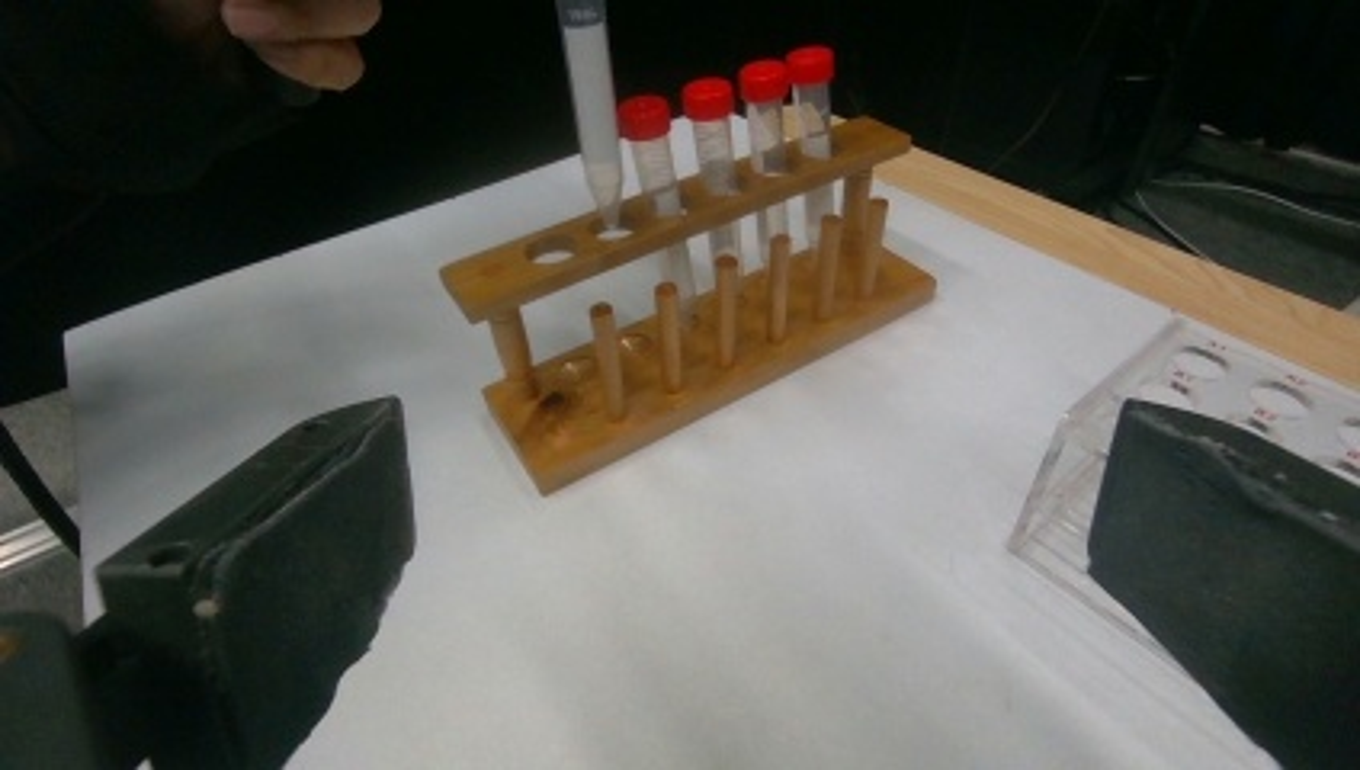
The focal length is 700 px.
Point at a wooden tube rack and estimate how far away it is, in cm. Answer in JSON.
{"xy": [582, 405], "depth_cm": 32.4}
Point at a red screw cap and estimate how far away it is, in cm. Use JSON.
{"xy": [761, 72], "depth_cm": 30.4}
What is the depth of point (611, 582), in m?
0.27
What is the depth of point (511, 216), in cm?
50.2
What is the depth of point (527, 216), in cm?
50.1
